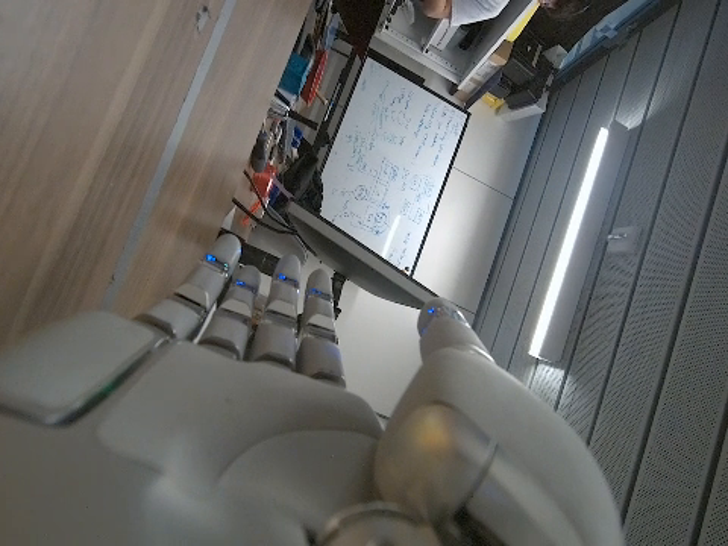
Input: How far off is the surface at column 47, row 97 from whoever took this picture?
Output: 0.4 ft
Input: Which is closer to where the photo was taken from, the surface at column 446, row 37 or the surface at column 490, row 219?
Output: The surface at column 446, row 37
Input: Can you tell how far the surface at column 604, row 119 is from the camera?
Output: 7.1 ft
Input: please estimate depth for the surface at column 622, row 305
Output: 5.3 ft
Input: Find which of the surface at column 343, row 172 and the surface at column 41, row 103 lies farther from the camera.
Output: The surface at column 343, row 172
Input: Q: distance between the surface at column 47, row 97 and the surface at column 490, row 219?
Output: 9.0 ft
